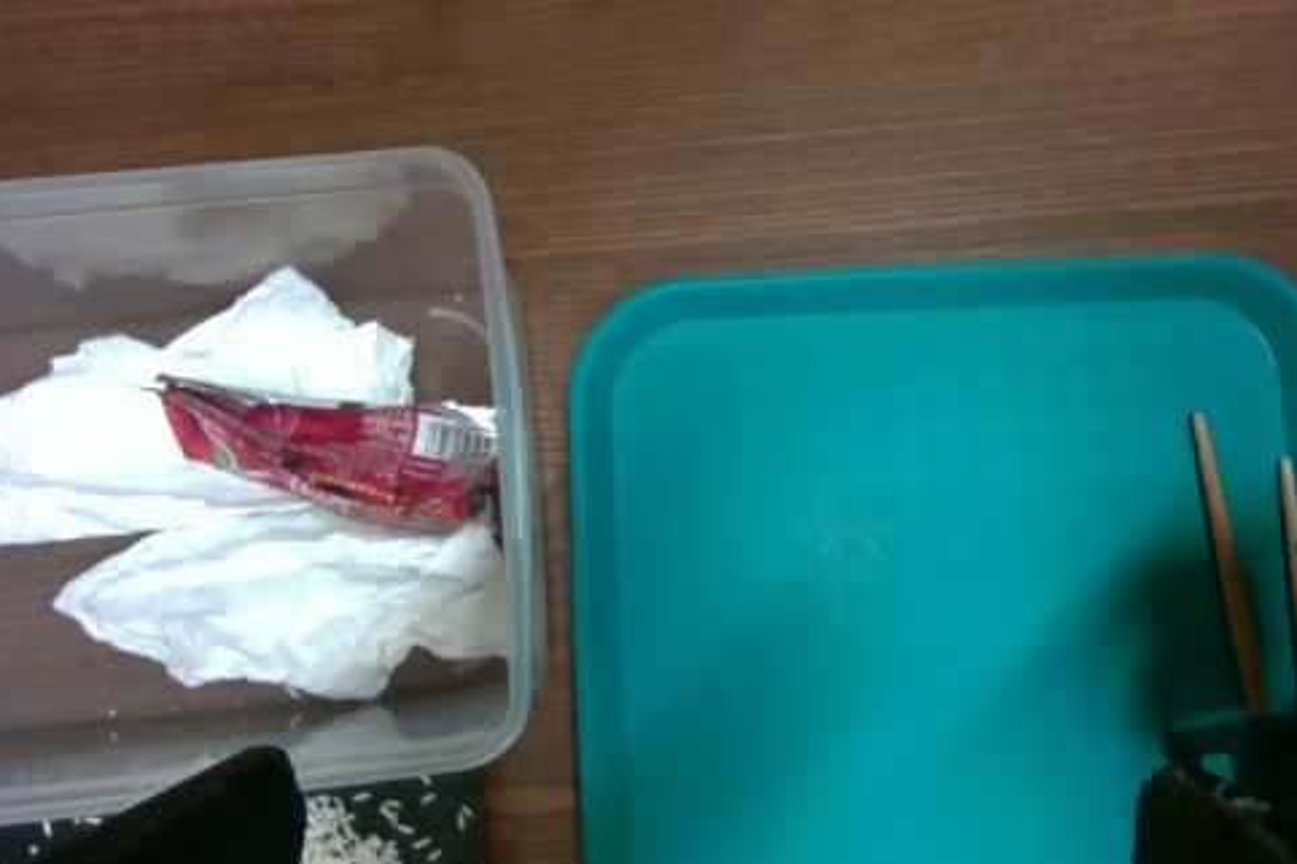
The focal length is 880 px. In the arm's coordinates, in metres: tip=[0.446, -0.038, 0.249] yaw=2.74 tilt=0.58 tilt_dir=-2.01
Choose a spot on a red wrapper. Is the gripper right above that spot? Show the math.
Red wrapper: at (321, 456)
Where the gripper would land: (708, 648)
Gap right in the picture ≈ -0.143 m
Gap up in the picture ≈ 0.070 m
Picture right, in the arm's axes = (cos(yaw), sin(yaw)) = (cos(2.74), sin(2.74)) = (-0.920, 0.391)
Picture up, in the arm's axes = (-sin(yaw), cos(yaw)) = (-0.391, -0.920)
Move = gap right × picture right + gap up × picture up = -0.143 × (-0.920, 0.391) + 0.070 × (-0.391, -0.920) = (0.104, -0.120) m
Goal = tip + move = (0.446, -0.038) + (0.104, -0.120) = (0.550, -0.158) m
Length of the move = √(0.104² + (-0.120)²) = 0.159 m
Lined up (within 0.02 m)? 0.159 ≥ 0.02, so no
